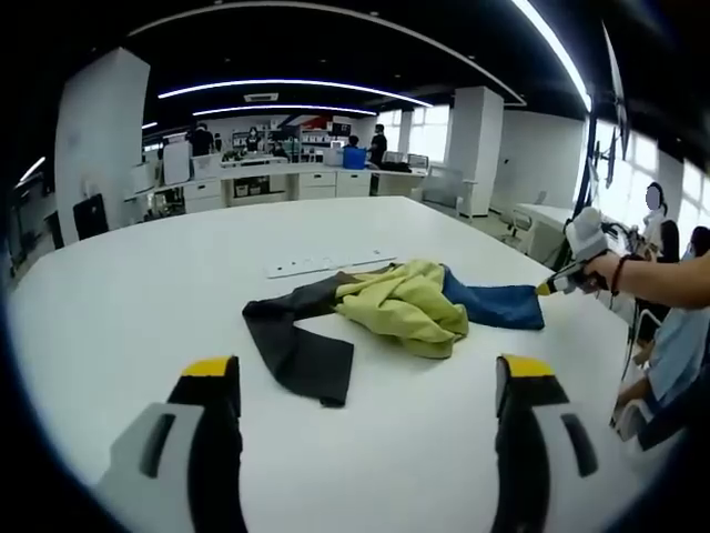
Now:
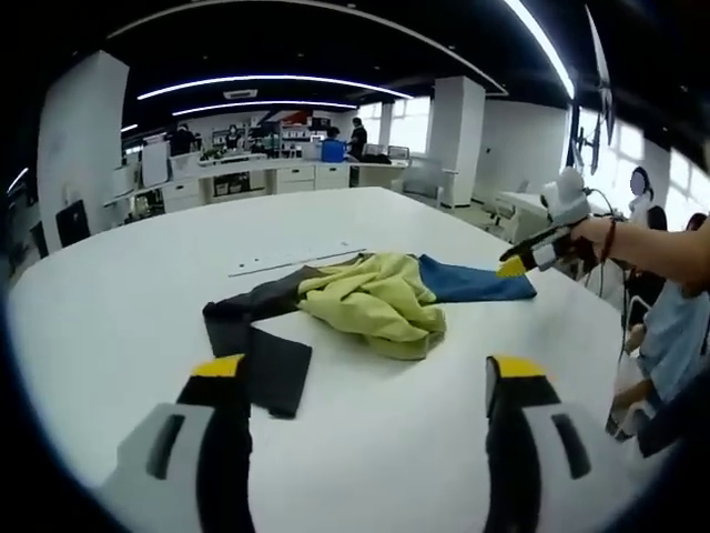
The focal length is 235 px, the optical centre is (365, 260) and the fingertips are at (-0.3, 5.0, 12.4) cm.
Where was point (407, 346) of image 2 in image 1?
[436, 346]
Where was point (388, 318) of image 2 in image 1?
[422, 322]
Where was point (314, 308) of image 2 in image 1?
[350, 311]
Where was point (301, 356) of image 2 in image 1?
[344, 353]
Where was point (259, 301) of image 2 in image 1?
[299, 302]
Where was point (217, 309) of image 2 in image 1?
[259, 308]
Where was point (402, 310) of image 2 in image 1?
[429, 310]
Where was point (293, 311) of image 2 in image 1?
[330, 313]
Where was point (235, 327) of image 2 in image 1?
[279, 325]
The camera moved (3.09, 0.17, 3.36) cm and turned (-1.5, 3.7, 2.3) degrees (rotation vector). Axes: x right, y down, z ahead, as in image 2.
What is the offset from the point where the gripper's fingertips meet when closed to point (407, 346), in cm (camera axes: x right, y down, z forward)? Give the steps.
In image 1: (436, 346)
Lens distortion: too large to triangulate
Estimated depth ≈ 25.5 cm
Right of the camera ≈ 4.9 cm
Down from the camera ≈ 9.9 cm
From the fingertips = (right, down, depth) − fingertips = (4.9, 9.9, 25.5) − (-0.3, 5.0, 12.4) = (5.2, 4.9, 13.1) cm
Between the fingers? no
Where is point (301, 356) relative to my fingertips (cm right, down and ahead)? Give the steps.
In image 1: (344, 353)
Lens distortion: too large to triangulate
Estimated depth ≈ 24.3 cm
Right of the camera ≈ -7.3 cm
Down from the camera ≈ 10.9 cm
From the fingertips = (right, down, depth) − fingertips = (-7.3, 10.9, 24.3) − (-0.3, 5.0, 12.4) = (-7.0, 5.9, 11.9) cm
Between the fingers? no
